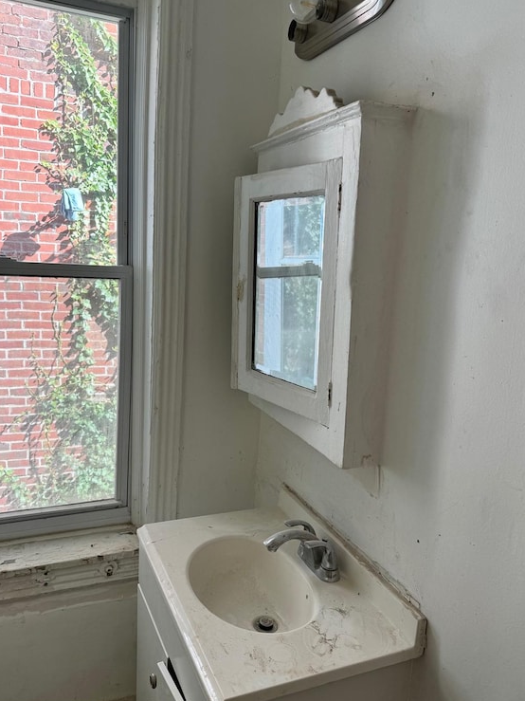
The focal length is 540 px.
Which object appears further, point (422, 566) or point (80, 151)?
point (80, 151)

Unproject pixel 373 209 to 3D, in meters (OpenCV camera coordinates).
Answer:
(0.21, -0.27, 1.02)

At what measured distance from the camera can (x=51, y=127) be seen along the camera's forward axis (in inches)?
58.5

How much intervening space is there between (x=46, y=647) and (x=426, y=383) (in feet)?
4.28

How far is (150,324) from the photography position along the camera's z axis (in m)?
1.54

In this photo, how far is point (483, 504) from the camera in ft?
2.88

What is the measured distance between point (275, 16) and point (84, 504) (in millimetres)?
1543

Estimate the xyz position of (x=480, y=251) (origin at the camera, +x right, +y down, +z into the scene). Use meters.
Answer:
(0.35, -0.16, 0.87)

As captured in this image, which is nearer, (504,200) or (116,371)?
(504,200)

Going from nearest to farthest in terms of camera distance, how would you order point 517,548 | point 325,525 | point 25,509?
point 517,548, point 325,525, point 25,509

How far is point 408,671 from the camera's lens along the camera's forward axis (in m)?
1.04

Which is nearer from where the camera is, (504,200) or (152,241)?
(504,200)

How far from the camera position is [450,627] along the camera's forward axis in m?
0.96

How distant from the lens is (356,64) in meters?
1.19

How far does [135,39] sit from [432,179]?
3.42 feet

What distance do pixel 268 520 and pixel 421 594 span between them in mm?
543

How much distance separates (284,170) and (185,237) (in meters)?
0.41

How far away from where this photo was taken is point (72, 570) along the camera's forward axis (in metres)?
1.54

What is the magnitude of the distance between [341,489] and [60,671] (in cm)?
100

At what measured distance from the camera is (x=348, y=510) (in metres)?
1.26

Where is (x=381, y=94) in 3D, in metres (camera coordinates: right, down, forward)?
(0.25, -0.53, 1.11)

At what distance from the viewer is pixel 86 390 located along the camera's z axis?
1635mm

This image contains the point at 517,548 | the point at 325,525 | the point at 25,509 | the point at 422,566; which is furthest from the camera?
the point at 25,509
